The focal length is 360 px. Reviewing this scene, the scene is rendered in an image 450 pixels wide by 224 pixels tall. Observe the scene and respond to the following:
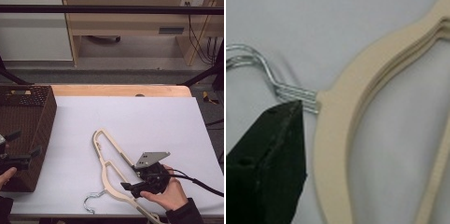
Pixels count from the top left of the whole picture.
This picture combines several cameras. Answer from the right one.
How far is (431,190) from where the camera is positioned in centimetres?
17.5

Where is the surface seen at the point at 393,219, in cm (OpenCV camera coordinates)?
(2.8, 5.3, 17.5)

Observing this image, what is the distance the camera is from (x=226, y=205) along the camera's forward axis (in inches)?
2.81

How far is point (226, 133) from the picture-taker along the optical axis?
21.4 cm

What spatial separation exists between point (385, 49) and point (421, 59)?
2.3 cm

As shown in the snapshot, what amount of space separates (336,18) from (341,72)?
4.9cm

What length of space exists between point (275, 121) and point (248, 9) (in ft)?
0.599

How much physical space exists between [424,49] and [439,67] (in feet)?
0.047

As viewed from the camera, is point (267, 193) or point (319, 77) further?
point (319, 77)

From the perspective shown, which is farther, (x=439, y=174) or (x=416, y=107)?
(x=416, y=107)

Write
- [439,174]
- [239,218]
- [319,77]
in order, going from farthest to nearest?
[319,77], [439,174], [239,218]

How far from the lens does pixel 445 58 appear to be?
0.207 metres

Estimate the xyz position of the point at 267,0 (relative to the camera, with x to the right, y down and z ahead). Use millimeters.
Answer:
(-48, -78, 253)

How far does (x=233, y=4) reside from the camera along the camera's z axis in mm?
257

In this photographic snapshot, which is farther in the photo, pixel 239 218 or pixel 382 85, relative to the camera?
pixel 382 85

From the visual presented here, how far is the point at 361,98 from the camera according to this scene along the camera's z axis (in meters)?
0.200

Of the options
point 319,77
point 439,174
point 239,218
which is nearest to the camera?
point 239,218

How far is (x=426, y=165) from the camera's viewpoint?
0.184 metres

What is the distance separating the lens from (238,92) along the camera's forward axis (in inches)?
8.84

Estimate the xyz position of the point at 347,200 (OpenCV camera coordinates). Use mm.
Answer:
(5, 44, 180)

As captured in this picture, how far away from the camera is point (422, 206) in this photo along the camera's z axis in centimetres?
17.3

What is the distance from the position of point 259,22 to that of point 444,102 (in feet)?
0.442

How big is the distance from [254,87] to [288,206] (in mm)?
146
